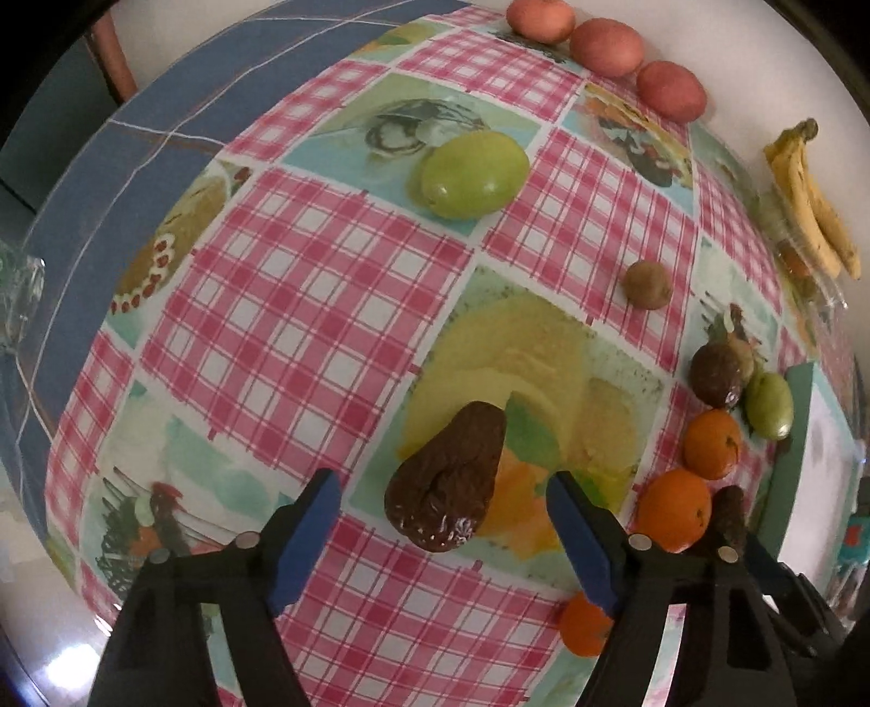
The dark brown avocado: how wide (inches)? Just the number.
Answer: 1.1
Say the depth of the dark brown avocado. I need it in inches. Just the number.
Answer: 3.8
